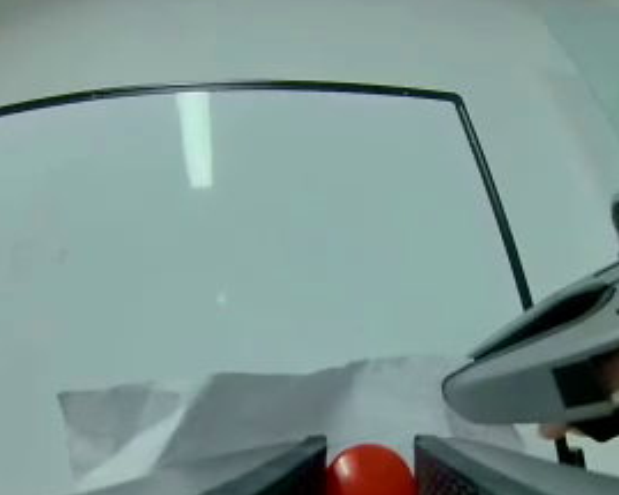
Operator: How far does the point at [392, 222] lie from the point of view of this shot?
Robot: 410 millimeters
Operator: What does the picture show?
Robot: A gripper holds a red round object near a crumpled greyish sheet and a pale, glossy board with a black border, with another grey device at the right.
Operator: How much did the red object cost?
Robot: Can't tell from the photo.
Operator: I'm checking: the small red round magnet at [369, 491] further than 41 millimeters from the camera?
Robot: yes
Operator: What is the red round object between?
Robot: It is between the two dark gripper fingertips at the bottom of the photo.
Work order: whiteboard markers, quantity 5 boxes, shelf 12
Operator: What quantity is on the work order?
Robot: 5 boxes
